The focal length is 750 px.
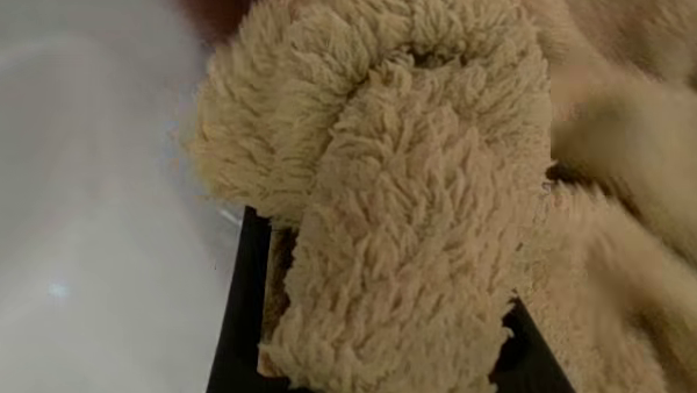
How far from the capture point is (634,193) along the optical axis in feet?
0.491

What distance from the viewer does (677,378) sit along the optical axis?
0.153 meters

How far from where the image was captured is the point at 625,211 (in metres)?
0.151

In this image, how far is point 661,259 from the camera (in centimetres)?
14.9

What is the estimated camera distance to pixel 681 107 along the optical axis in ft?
0.491

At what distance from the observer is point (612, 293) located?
146mm

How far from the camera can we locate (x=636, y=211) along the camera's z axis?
0.497 ft

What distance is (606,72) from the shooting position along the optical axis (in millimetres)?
152

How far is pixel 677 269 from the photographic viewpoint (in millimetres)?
151

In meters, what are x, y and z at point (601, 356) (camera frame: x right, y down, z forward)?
(0.047, 0.030, 0.144)
